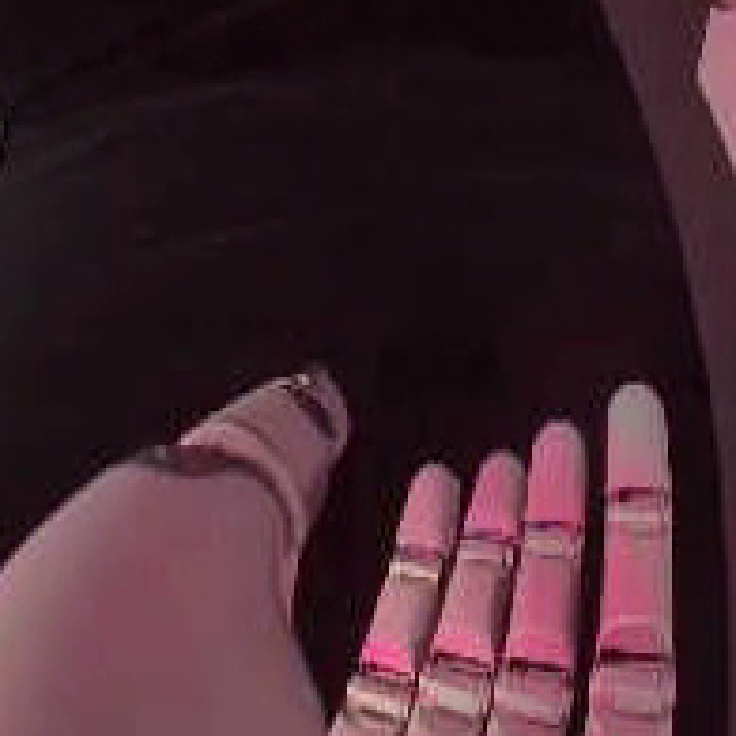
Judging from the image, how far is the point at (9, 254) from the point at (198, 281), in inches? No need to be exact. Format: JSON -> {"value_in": 26}
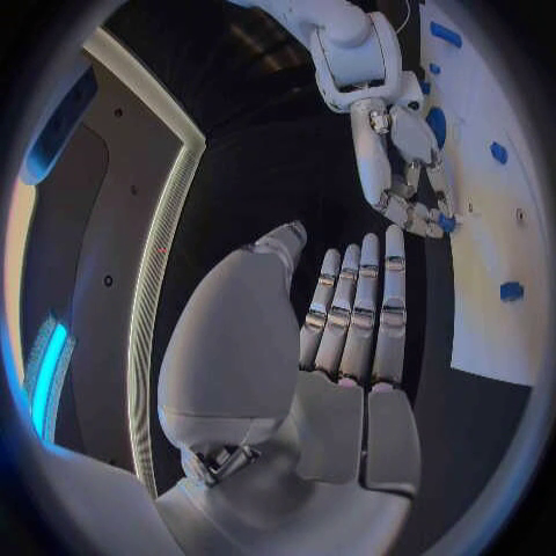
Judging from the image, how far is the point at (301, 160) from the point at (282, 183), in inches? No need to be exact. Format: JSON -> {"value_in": 6}
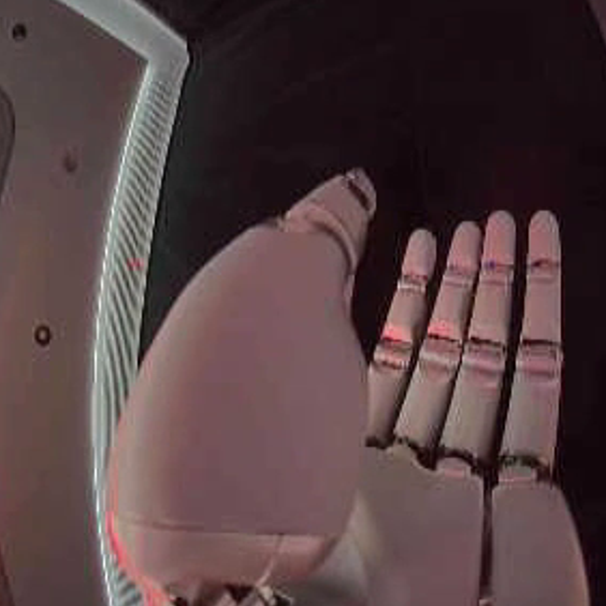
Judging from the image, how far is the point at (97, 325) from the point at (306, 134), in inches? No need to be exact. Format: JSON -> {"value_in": 50}
